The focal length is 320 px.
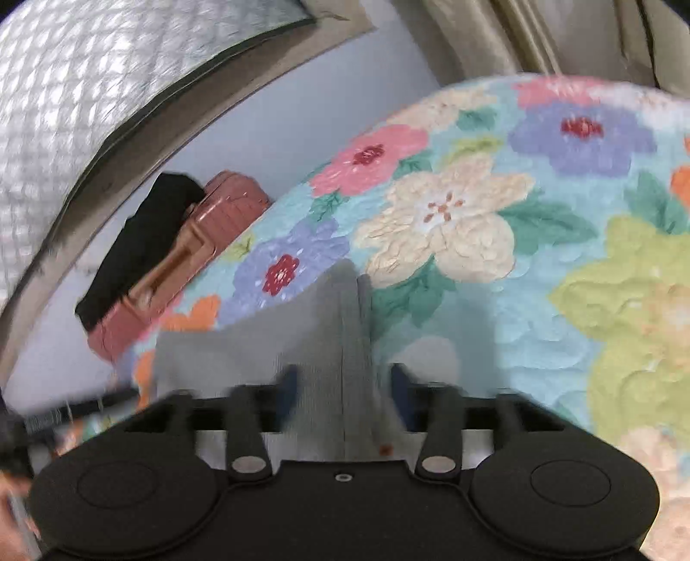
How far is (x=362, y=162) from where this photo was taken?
37.7cm

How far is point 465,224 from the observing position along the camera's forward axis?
0.735 ft

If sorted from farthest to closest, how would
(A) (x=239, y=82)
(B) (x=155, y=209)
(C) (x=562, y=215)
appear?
1. (A) (x=239, y=82)
2. (B) (x=155, y=209)
3. (C) (x=562, y=215)

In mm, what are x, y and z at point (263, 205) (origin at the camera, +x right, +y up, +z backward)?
(-136, 164, -524)

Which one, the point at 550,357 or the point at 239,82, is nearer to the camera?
the point at 550,357

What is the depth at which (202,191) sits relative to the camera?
55.7 centimetres

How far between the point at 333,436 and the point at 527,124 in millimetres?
333

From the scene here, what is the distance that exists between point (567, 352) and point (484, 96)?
36.6cm

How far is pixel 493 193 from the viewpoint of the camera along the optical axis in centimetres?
22.6

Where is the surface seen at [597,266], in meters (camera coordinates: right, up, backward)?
(0.151, 0.020, -0.145)

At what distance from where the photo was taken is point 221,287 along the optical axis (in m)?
0.37

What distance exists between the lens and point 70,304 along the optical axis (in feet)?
2.04

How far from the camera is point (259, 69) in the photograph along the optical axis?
61.9cm

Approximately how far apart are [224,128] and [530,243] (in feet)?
2.38

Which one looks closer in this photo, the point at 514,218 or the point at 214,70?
the point at 514,218

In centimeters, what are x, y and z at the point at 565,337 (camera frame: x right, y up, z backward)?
(11.6, -1.9, -13.7)

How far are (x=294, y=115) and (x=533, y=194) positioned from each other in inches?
27.78

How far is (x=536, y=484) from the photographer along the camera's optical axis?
0.04 m

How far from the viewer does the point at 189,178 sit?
1.808ft

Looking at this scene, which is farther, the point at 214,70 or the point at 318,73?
the point at 318,73

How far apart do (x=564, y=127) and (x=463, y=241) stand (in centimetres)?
18.7

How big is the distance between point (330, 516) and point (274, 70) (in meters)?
0.86

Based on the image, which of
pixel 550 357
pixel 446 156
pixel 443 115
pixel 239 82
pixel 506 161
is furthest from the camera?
pixel 239 82
